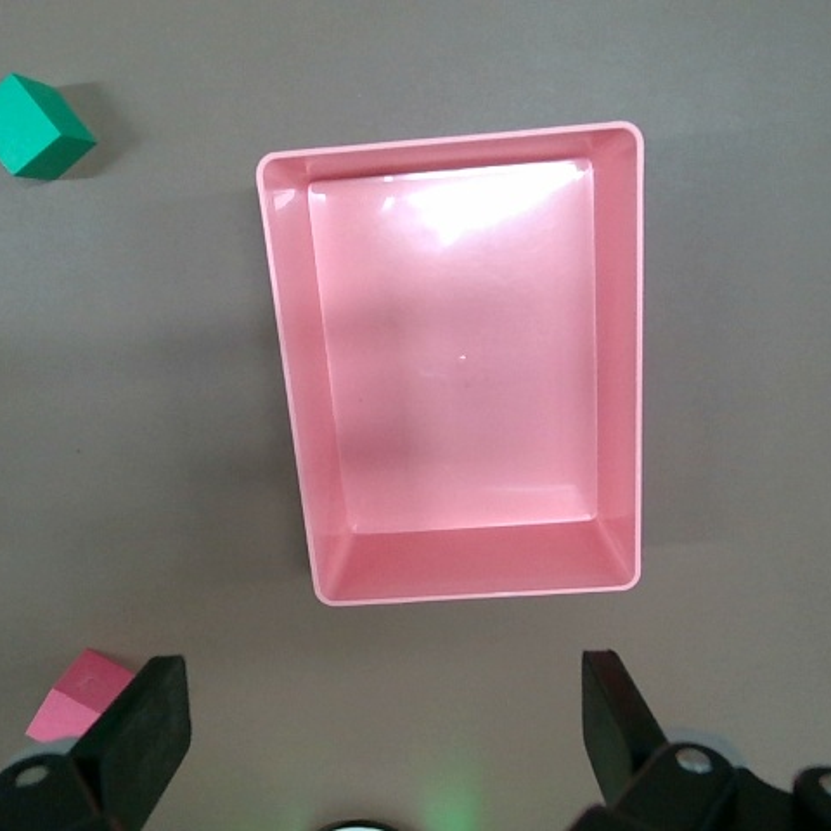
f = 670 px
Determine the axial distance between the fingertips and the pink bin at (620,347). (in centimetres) 32.6
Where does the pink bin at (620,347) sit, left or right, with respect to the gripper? right
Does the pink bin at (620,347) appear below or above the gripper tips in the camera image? above
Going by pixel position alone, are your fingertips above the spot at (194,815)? yes
